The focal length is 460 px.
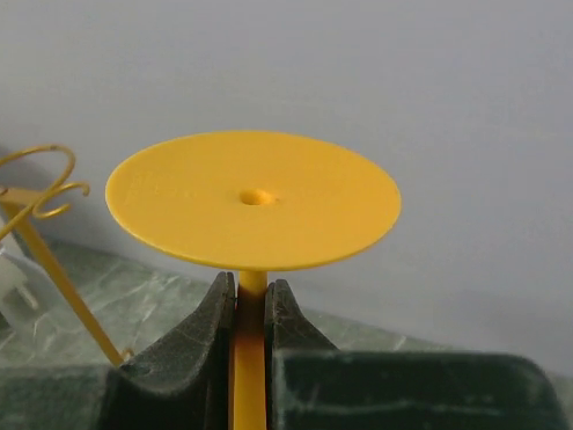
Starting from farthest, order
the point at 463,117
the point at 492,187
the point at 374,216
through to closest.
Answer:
the point at 492,187 > the point at 463,117 > the point at 374,216

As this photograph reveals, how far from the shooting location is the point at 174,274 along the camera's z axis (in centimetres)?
66.7

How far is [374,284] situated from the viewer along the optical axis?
1.732 feet

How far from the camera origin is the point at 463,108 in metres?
0.349

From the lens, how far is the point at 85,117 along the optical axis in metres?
0.516

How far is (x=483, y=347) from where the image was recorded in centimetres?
52.5

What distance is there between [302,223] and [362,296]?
1.512 feet

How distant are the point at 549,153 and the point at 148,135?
0.382 m

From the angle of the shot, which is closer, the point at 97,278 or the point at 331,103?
the point at 331,103

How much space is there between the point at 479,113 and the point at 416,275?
202 mm

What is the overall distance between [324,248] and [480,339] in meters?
0.489

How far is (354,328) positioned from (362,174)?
1.561ft

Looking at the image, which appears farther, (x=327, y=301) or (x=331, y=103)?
(x=327, y=301)

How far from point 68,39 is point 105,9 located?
6.6cm

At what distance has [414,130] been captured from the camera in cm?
37.7

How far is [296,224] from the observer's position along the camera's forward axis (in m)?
0.106

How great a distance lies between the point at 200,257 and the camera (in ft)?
0.304

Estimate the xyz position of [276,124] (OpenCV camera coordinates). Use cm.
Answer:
(-1.0, -8.4, 42.7)

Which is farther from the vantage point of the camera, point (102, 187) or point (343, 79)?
point (102, 187)

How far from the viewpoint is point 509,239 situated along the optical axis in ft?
1.352

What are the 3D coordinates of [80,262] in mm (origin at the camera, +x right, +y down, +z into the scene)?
(-322, 74, 699)

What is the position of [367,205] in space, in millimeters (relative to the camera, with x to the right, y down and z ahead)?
(20, -2, 115)

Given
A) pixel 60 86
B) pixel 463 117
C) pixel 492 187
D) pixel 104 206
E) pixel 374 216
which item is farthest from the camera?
pixel 104 206
